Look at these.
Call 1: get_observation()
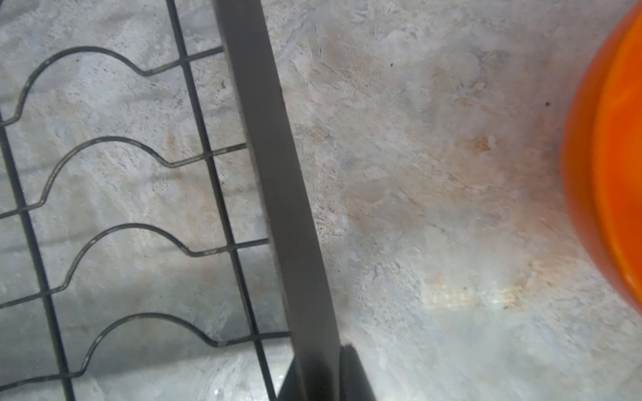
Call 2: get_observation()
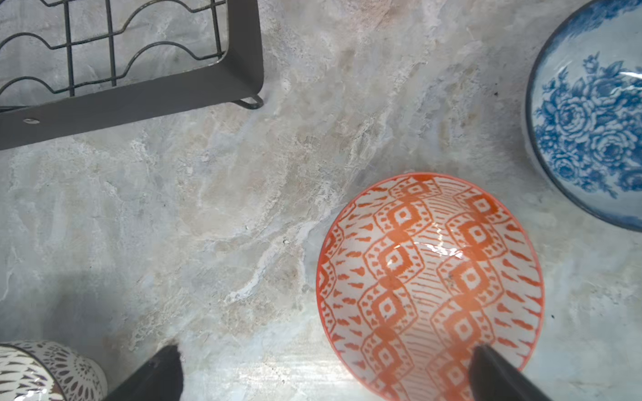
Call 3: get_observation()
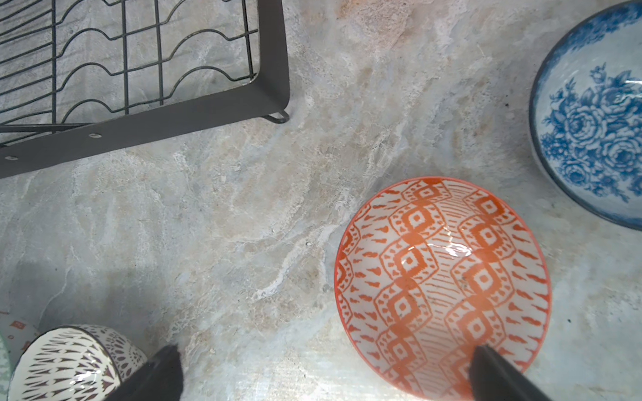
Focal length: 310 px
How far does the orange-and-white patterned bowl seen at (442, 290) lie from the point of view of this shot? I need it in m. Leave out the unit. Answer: 0.216
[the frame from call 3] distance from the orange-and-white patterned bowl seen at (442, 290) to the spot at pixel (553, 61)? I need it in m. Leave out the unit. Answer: 0.150
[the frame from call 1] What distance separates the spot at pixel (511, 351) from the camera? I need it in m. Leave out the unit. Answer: 0.136
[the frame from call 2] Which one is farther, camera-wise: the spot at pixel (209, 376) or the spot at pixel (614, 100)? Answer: spot at pixel (209, 376)
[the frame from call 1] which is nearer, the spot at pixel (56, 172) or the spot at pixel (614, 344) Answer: spot at pixel (614, 344)
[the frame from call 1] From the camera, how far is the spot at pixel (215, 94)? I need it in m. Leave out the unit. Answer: 0.143
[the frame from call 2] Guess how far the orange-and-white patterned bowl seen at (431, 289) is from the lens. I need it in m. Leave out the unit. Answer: 0.207
